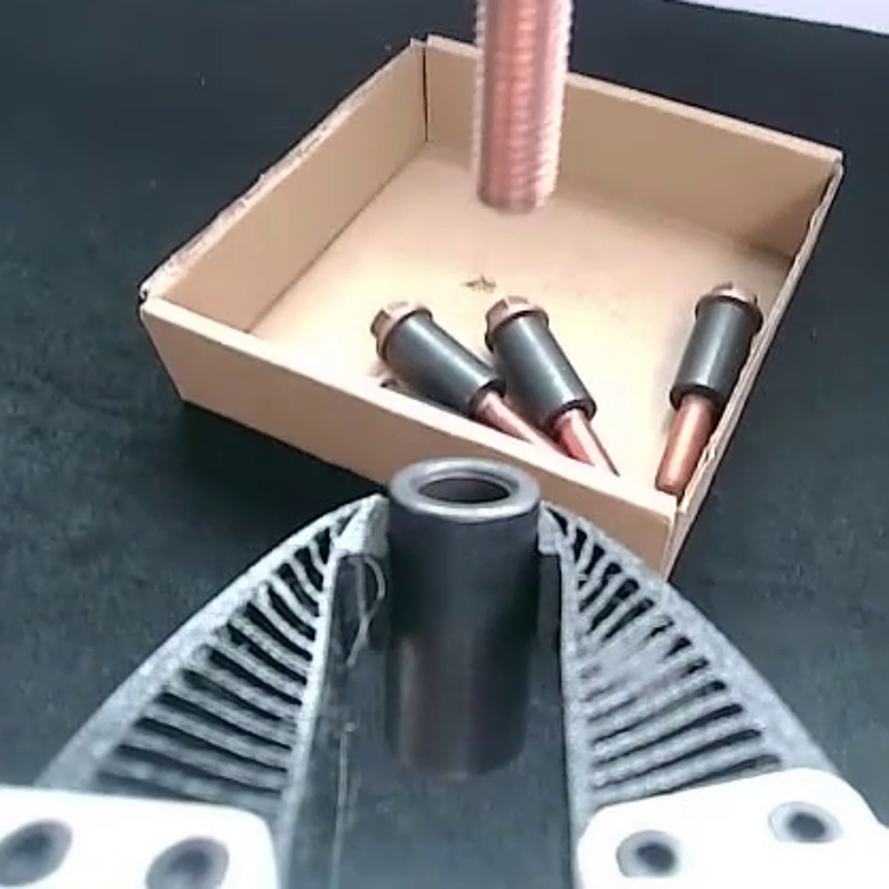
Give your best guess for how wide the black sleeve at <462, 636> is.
0.7 in
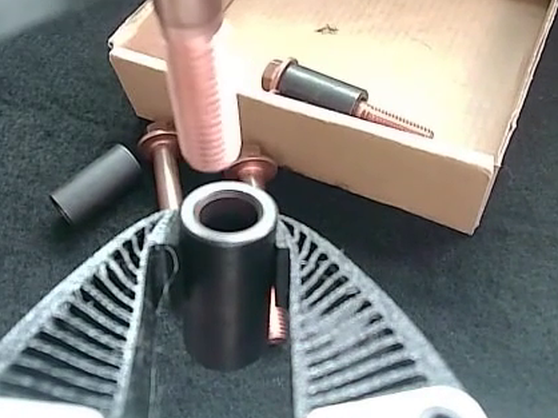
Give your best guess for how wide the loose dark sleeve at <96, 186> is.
0.7 in
